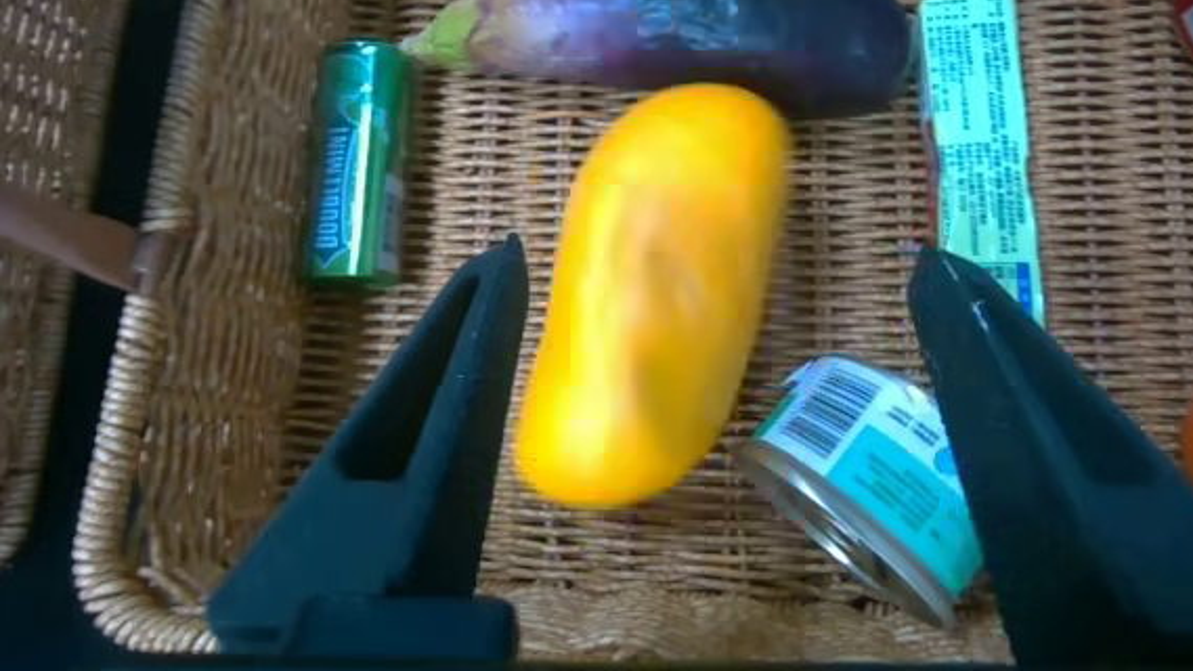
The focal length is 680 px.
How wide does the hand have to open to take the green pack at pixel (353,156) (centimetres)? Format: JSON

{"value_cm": 2.9}

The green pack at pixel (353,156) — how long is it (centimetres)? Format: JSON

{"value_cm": 8.5}

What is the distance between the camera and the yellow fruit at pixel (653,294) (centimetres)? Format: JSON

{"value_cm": 16.8}

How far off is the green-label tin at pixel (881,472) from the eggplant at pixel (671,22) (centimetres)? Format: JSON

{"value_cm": 14.3}

